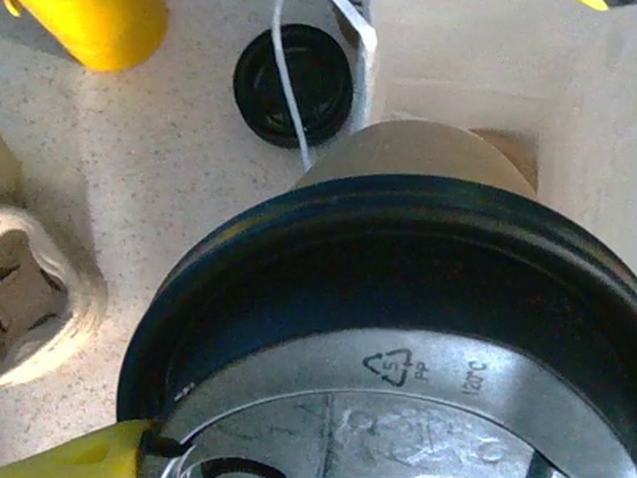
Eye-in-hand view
[INFO] pixel 634,60 depth estimate (metres): 0.242
[INFO] lens-to-pixel 125,206 distance (metres): 0.508
[INFO] pixel 381,212 camera depth (metres): 0.076
